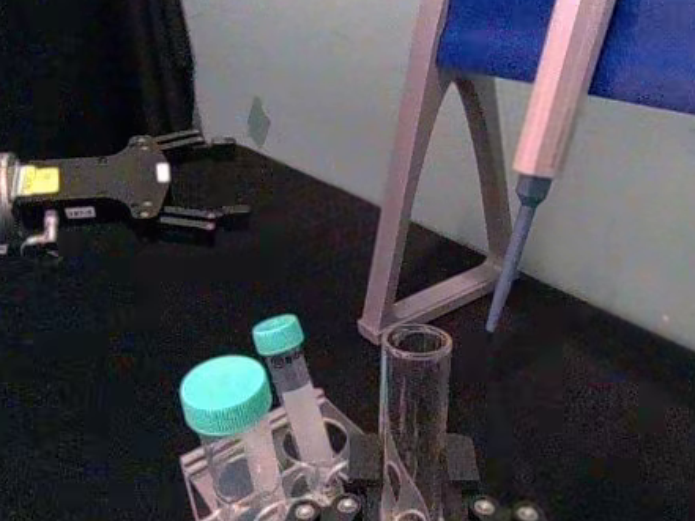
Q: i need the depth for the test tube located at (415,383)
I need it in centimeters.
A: Roughly 14.1 cm.
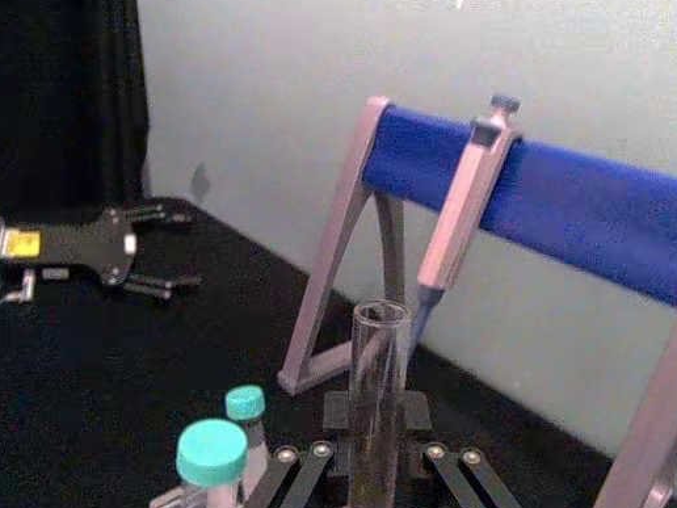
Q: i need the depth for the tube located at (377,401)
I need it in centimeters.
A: Roughly 14.4 cm.
